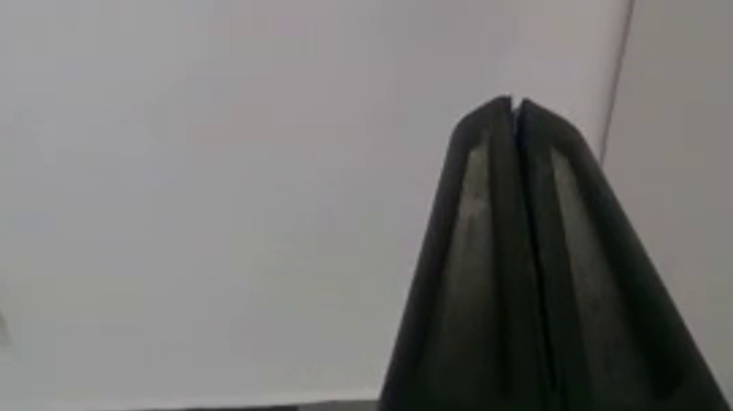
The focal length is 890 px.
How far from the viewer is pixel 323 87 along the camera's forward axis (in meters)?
0.59

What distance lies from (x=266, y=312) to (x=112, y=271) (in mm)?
128

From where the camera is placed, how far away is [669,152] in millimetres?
488

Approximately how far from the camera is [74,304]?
0.74 meters

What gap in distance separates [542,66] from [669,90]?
114 millimetres

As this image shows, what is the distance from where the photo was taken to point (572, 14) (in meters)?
0.55

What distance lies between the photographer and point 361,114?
0.61 meters

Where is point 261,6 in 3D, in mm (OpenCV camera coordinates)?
(-64, -122, 545)

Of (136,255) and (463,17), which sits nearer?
(463,17)

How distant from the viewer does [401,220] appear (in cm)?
68.0

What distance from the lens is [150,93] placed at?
0.59 m

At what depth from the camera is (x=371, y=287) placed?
73.7 cm

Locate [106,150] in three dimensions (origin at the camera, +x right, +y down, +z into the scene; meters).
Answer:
(-0.177, -0.039, 0.623)

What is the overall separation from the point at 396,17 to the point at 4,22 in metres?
0.24

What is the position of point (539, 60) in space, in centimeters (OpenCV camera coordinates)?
(11.5, -9.6, 57.4)

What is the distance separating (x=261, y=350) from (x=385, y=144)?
0.26 meters

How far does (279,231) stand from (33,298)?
212 millimetres

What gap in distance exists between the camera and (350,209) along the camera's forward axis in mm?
670

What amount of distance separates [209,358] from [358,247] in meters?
0.19
